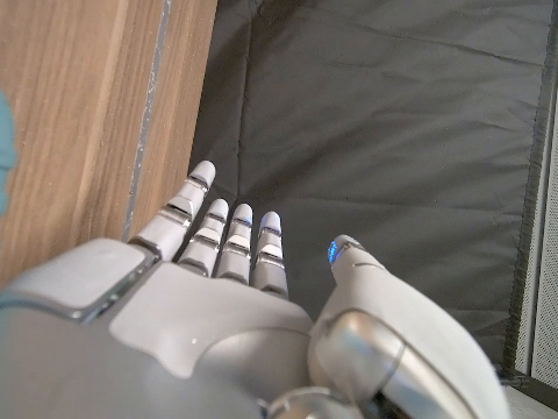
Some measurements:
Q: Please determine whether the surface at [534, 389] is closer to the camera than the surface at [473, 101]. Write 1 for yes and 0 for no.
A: 0
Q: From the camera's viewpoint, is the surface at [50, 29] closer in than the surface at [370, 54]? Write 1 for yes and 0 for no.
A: 1
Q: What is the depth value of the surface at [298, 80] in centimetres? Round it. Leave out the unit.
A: 58
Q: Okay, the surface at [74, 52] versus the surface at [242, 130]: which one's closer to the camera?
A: surface at [74, 52]
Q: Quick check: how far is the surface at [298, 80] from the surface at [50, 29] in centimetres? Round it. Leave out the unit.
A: 52
